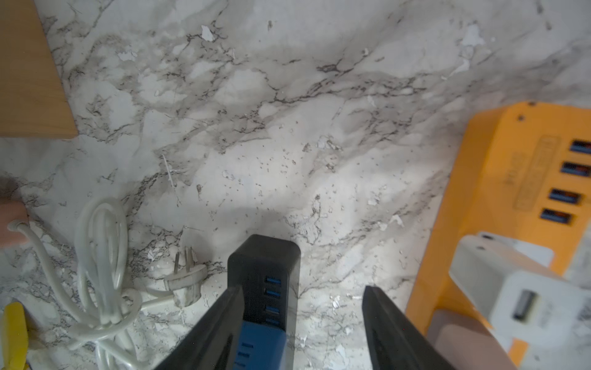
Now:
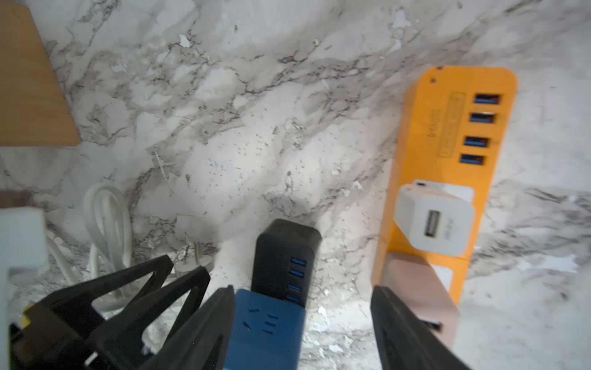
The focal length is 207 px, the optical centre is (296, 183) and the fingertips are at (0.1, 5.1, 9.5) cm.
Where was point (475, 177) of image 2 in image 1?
[558, 237]
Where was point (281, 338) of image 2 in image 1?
out of view
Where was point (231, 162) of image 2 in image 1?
[251, 177]
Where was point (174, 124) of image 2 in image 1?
[188, 127]
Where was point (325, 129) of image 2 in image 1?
[365, 153]
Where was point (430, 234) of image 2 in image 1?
[519, 317]
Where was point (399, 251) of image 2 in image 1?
[452, 309]
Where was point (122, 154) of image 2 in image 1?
[125, 154]
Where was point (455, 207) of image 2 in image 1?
[557, 290]
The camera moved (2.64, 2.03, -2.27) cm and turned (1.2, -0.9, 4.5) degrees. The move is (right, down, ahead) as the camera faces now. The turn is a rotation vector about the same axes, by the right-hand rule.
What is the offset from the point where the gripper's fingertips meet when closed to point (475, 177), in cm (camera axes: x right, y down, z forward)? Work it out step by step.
In image 1: (558, 237)
Lens distortion: small
Corrected for the turn = (558, 237) rotated by (-1.2, 0.9, -4.5) degrees = (572, 221)
Parallax in x = 572 - 475 = 97 px
Pixels from centre = 572 - 296 = 276 px
Depth = (focal length * move right - pixels from centre * move ahead) / parallax = (207 * 2.64 - 276 * (-2.27)) / 97 = (546.48 - (-626.52)) / 97 = 1173 / 97 = 12.1 cm
Right of the camera = (x - centre x) * depth / focal length = (475 - 296) * 12.1 / 207 = 10.5 cm
Down from the camera = (y - centre y) * depth / focal length = (177 - 183) * 12.1 / 207 = -0.4 cm
Offset = (right, down, depth) - fingertips = (10.5, -0.4, 12.1) - (0.1, 5.1, 9.5) = (10.4, -5.5, 2.6) cm
Between the fingers? no
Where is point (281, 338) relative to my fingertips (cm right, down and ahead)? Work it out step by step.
In image 1: out of view, so can't triangulate
Depth by eye ~ 13.5 cm
Right of the camera ~ -1.0 cm
Down from the camera ~ 9.4 cm
Offset = (right, down, depth) - fingertips = (-1.0, 9.4, 13.5) - (0.1, 5.1, 9.5) = (-1.1, 4.3, 4.0) cm
Between the fingers? no
